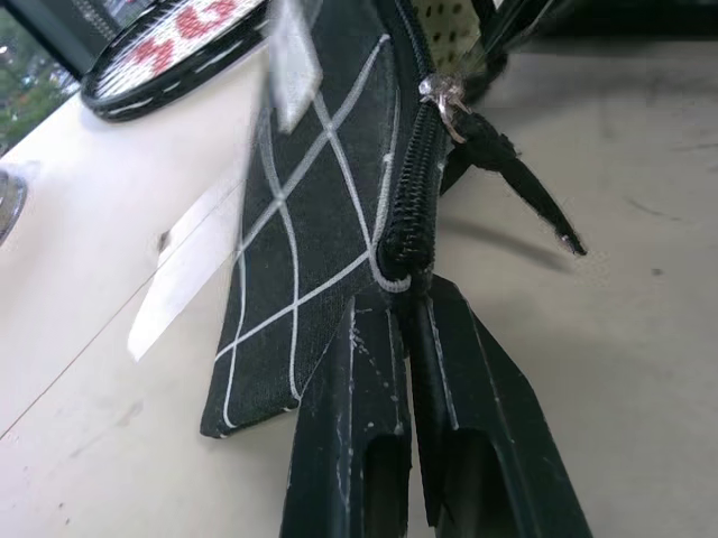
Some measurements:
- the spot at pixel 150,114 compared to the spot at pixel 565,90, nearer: The spot at pixel 565,90
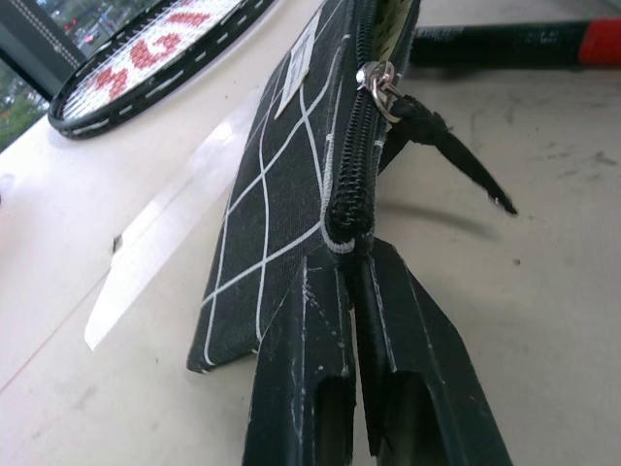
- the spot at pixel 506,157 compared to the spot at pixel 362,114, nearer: The spot at pixel 362,114
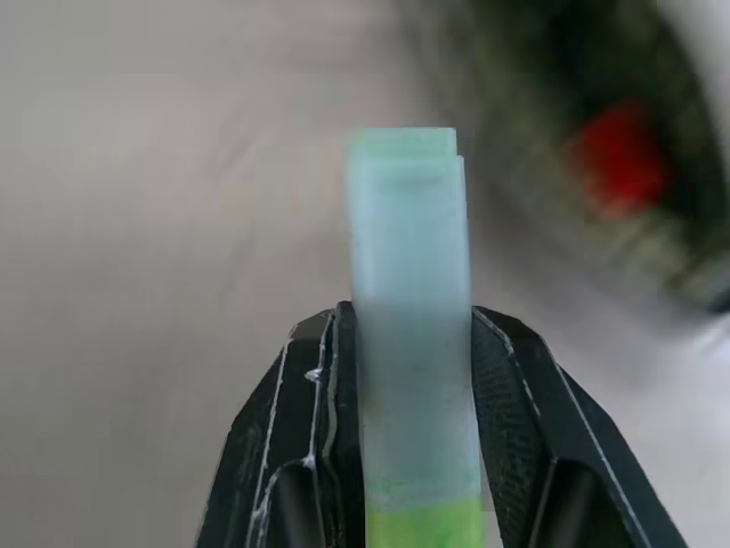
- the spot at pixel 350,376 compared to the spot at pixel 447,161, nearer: The spot at pixel 350,376
